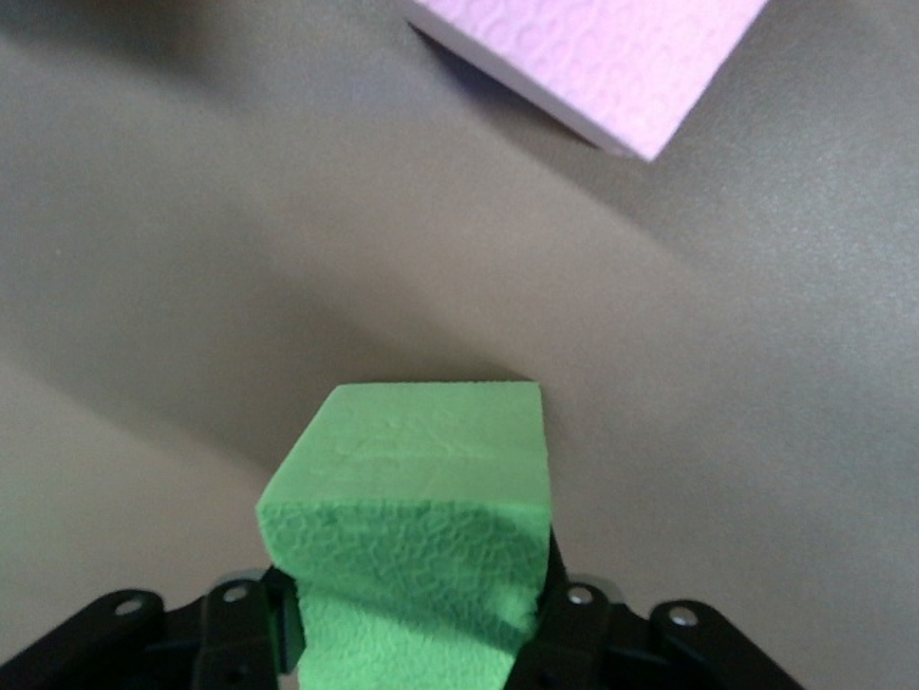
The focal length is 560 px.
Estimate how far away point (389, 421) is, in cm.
13.9
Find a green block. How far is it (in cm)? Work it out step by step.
Location: (407, 513)
Endpoints: (263, 536), (547, 536)
Apparent span = 547 - 263 = 284 px
Actual span ≈ 5.8 cm
Depth = focal length · actual span / apparent span = 560 · 5.8 / 284 = 11.4 cm
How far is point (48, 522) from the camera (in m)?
0.21
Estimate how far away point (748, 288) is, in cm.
14.3
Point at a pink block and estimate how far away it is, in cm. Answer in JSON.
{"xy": [621, 68], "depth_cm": 7.6}
